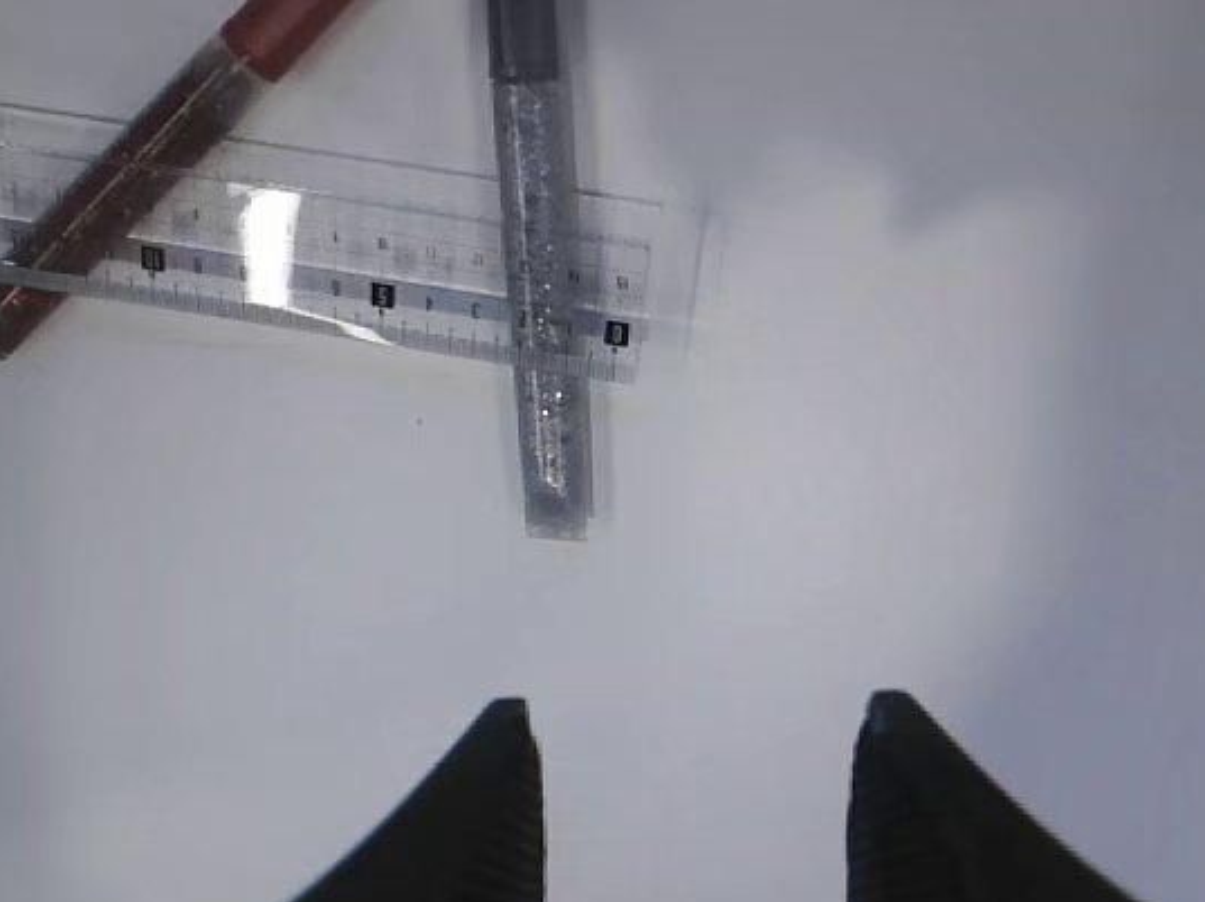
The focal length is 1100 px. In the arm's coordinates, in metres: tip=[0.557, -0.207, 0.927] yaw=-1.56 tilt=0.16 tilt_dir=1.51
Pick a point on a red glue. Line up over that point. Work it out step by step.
Red glue: at (135, 169)
Going straight down, the gripper lands at: (774, 374)
Gap right in the image ≈ -0.134 m
Gap up in the image ≈ 0.040 m
Image right, in the arm's axes = (cos(yaw), sin(yaw)) = (cos(-1.56), sin(-1.56)) = (0.011, -1.000)
Image up, in the arm's axes = (-sin(yaw), cos(yaw)) = (1.000, 0.011)
Move = gap right × image right + gap up × image up = -0.134 × (0.011, -1.000) + 0.040 × (1.000, 0.011) = (0.039, 0.134) m
New position = tip + move = (0.557, -0.207) + (0.039, 0.134) = (0.596, -0.073) m
Length of the move = √(0.039² + 0.134²) = 0.140 m
Lined up to begin with (within 0.02 m)? 0.140 ≥ 0.02, so no
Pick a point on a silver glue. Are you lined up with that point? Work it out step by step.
Silver glue: at (535, 270)
Going straight down, the gripper lands at: (774, 374)
Gap right in the image ≈ -0.050 m
Gap up in the image ≈ 0.023 m
Image right, in the arm's axes = (cos(yaw), sin(yaw)) = (cos(-1.56), sin(-1.56)) = (0.011, -1.000)
Image up, in the arm's axes = (-sin(yaw), cos(yaw)) = (1.000, 0.011)
Move = gap right × image right + gap up × image up = -0.050 × (0.011, -1.000) + 0.023 × (1.000, 0.011) = (0.022, 0.050) m
New position = tip + move = (0.557, -0.207) + (0.022, 0.050) = (0.579, -0.157) m
Length of the move = √(0.022² + 0.050²) = 0.055 m
Lined up (within 0.02 m)? 0.055 ≥ 0.02, so no
